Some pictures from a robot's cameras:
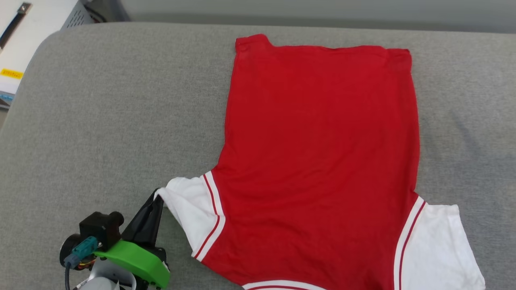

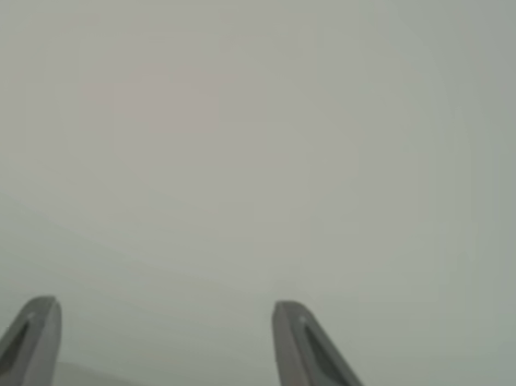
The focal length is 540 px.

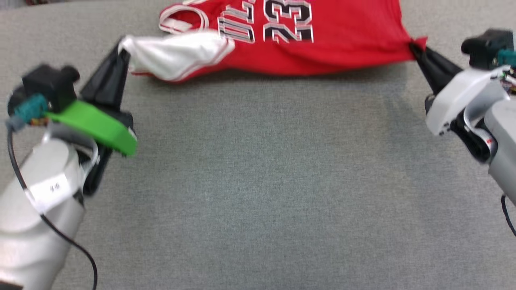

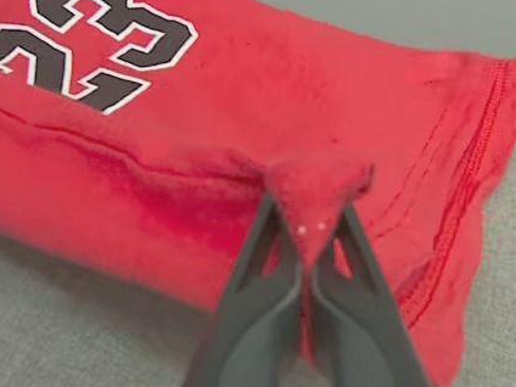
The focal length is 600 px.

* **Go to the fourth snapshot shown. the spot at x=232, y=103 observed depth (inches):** 10
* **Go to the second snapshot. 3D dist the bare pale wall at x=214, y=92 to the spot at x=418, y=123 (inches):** 6
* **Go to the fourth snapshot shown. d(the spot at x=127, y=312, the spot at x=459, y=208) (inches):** 5
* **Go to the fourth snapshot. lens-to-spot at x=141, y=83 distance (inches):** 10
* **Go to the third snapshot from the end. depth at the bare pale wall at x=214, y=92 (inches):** 18
